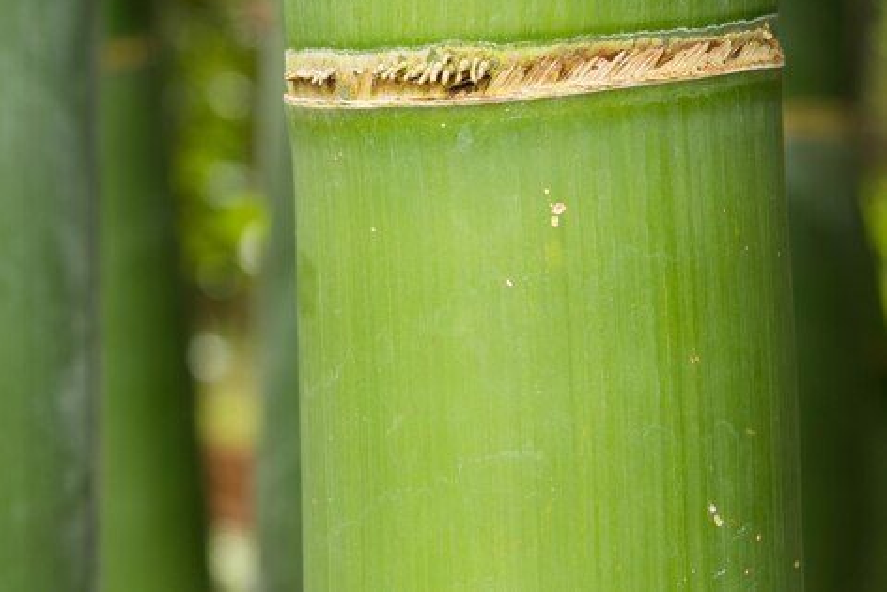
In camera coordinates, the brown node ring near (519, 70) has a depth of 53.3 centimeters.
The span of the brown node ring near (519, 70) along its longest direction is 11.0 centimeters.
